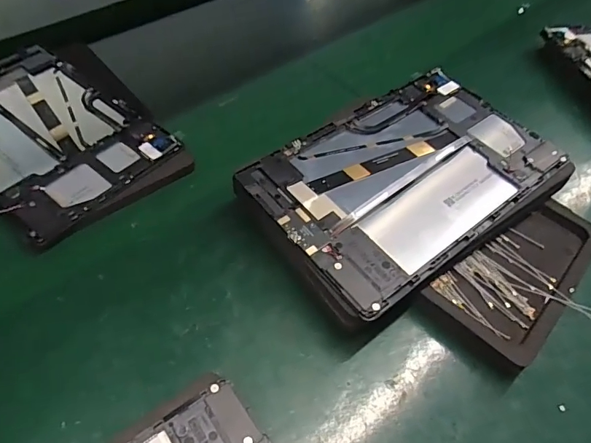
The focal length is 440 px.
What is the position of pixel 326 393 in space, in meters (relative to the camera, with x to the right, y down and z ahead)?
(0.020, 0.113, 0.288)

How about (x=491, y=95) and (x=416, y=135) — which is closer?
(x=416, y=135)

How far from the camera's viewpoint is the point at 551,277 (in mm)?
336

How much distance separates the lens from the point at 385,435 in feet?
0.896

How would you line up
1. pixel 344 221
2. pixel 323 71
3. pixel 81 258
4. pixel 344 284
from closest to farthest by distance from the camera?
pixel 344 284
pixel 344 221
pixel 81 258
pixel 323 71

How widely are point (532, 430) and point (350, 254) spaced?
162mm

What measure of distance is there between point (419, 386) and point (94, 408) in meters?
0.211

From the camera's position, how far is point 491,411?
28.7 cm

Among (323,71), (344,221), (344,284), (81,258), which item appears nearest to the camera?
(344,284)

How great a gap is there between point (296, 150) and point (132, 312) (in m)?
0.175

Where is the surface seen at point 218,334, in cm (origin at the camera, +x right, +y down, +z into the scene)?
(-5.4, 7.9, 31.0)

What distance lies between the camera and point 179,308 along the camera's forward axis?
31.8 cm

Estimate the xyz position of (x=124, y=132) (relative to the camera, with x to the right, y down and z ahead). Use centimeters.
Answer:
(-16.0, -8.4, 41.2)

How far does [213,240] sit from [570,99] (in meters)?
0.421

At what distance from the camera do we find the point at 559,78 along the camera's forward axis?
498 mm

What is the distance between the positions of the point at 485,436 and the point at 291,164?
0.229 meters

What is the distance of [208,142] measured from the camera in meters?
0.420

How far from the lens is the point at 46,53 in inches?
18.82

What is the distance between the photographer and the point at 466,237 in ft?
1.029

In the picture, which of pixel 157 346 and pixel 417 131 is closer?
pixel 157 346

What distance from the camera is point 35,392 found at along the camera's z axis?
11.11 inches

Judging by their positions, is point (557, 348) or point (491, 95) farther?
point (491, 95)

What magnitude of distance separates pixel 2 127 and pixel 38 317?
0.203 metres
